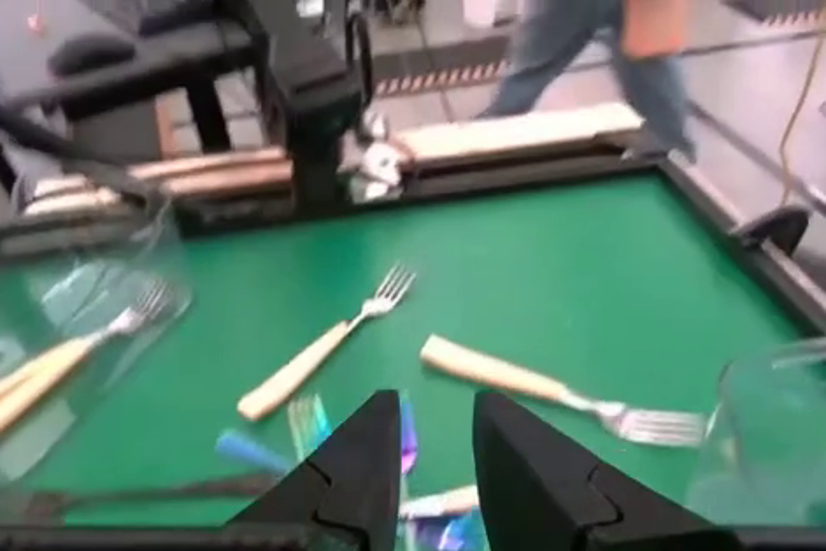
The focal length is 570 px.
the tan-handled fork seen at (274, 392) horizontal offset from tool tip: 9 centimeters left
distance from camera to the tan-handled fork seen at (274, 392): 44 centimeters
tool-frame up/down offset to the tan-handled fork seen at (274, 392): 15 centimeters down
